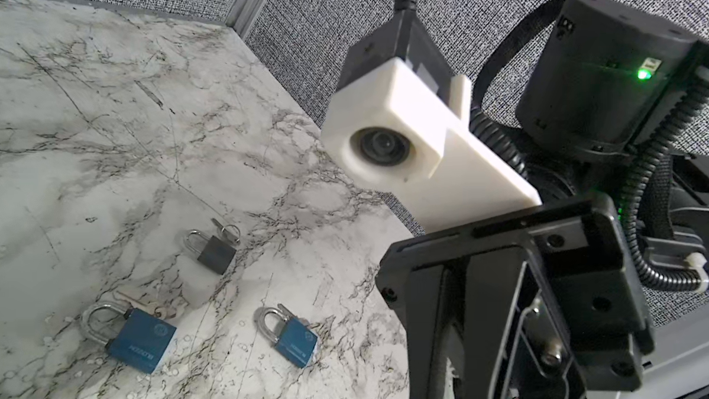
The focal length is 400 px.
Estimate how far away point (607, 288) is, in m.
0.14
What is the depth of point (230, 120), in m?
0.56
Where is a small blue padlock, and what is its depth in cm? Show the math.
Position in the image: (293, 341)
Edges: (261, 309), (311, 356)
Size in pixels = sqrt((311 - 261)^2 + (356 - 309)^2) = 69 px
True size ≈ 6.7 cm
Depth = focal length * true size / size in pixels = 400 * 6.7 / 69 = 38.8 cm
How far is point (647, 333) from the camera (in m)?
0.15
